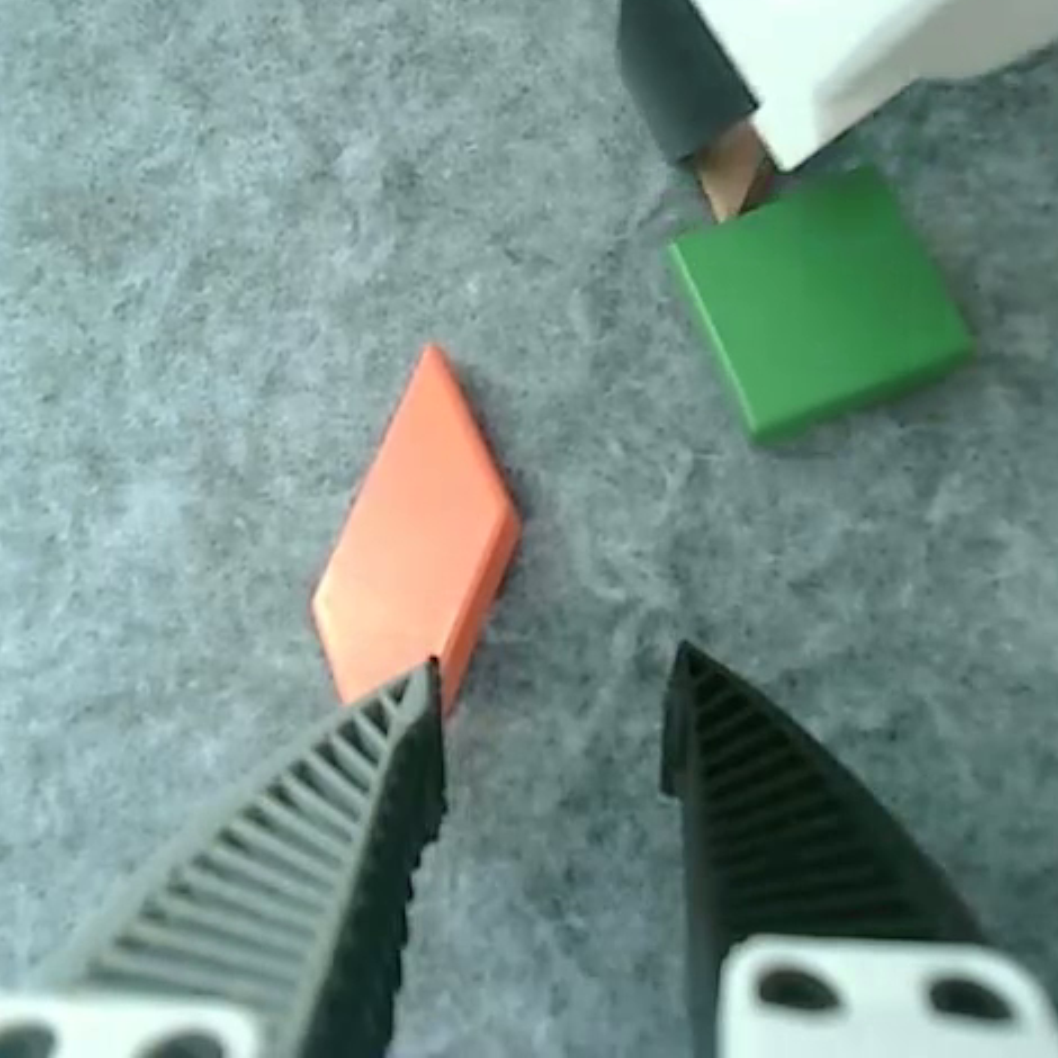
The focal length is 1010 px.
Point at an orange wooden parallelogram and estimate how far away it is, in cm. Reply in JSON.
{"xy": [417, 543], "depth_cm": 14.5}
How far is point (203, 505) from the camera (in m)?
0.160
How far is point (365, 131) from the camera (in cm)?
17.4
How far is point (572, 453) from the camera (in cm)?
15.2
